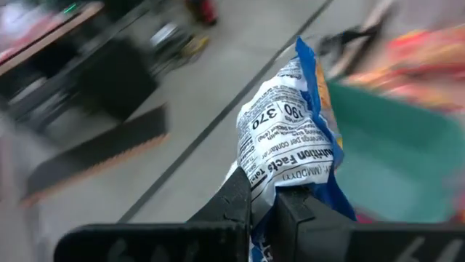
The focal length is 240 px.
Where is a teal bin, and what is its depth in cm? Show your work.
Position in the image: (399, 169)
Endpoints: (372, 213), (403, 103)
Apparent size = sqrt((403 - 372)^2 + (213 - 103)^2) = 114 px
Real size: about 14.2 cm
Depth = focal length * real size / apparent size = 240 * 14.2 / 114 = 29.9 cm
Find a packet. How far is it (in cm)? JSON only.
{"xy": [289, 155], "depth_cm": 8.3}
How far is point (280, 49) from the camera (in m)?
2.083
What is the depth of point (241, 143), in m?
0.101
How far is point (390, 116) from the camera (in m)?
0.306
